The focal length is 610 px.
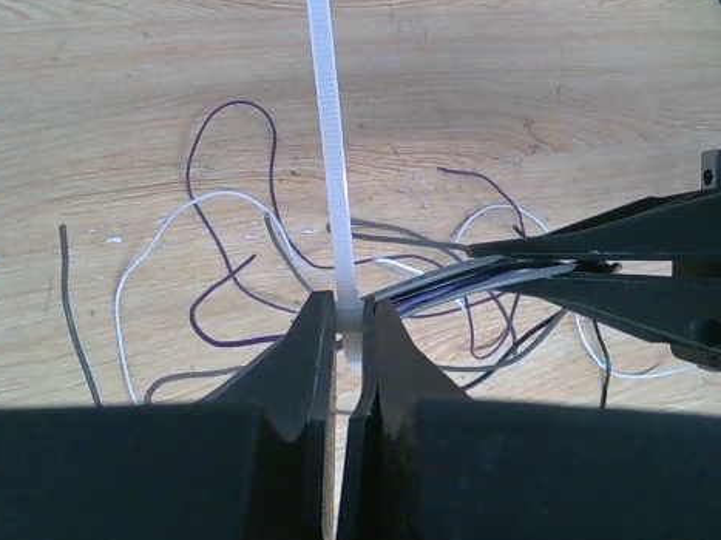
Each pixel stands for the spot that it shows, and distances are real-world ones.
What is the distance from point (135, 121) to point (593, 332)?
0.344 meters

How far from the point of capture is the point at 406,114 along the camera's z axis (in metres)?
0.421

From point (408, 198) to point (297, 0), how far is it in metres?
0.156

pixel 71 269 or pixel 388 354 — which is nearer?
pixel 388 354

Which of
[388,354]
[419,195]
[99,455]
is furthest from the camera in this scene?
[419,195]

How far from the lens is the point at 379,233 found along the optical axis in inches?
15.67

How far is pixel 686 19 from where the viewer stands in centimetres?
53.4

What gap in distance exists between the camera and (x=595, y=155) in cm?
47.1

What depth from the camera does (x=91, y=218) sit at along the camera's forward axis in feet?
1.113

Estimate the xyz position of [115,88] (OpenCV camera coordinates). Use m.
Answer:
(-0.148, -0.109, 0.355)

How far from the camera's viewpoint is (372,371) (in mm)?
96

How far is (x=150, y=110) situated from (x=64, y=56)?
0.058 m

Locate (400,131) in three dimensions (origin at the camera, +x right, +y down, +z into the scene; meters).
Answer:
(0.028, -0.096, 0.416)

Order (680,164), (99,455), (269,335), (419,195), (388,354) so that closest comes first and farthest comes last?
(99,455) → (388,354) → (269,335) → (419,195) → (680,164)

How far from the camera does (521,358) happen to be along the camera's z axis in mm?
419

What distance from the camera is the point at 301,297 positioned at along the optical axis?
0.373 metres

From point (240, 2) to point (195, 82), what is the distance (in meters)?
0.067

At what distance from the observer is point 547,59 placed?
0.472m

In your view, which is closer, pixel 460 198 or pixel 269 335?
pixel 269 335

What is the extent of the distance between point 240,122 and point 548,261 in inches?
9.60

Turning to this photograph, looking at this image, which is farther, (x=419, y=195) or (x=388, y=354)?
(x=419, y=195)

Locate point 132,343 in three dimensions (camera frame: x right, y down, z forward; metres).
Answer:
(-0.127, 0.041, 0.336)

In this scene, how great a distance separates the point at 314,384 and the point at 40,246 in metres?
0.294
